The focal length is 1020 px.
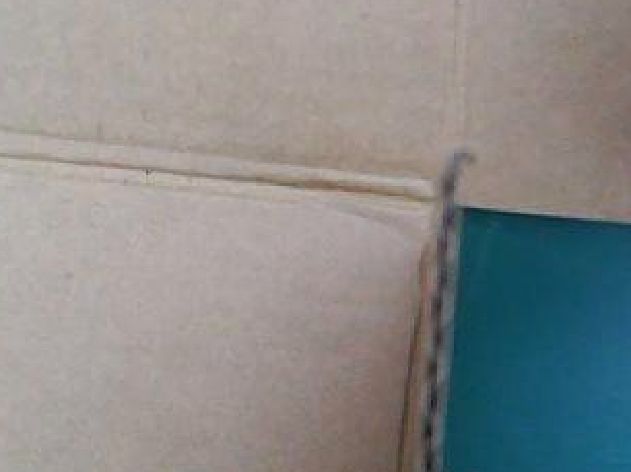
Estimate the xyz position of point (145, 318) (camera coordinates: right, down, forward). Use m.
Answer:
(-0.028, 0.014, 0.172)

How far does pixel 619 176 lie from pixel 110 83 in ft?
0.262

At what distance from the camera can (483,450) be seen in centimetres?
17.0

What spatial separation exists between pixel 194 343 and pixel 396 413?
3.6cm

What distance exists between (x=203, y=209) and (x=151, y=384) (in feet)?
0.105

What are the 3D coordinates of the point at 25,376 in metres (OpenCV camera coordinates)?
(-0.049, 0.024, 0.177)

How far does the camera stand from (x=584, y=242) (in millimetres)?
157

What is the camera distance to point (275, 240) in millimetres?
165

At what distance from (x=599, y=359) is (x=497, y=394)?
18 mm

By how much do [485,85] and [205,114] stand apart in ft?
0.143

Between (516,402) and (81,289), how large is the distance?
0.074 metres

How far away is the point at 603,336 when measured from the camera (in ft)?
0.527

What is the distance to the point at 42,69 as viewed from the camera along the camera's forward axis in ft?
0.538

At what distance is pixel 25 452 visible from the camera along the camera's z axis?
0.591 feet

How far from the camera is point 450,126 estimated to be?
155 mm

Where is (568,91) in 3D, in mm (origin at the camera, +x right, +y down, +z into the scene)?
(38, -22, 151)

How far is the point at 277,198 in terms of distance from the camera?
0.163 meters

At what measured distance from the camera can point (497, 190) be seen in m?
0.157
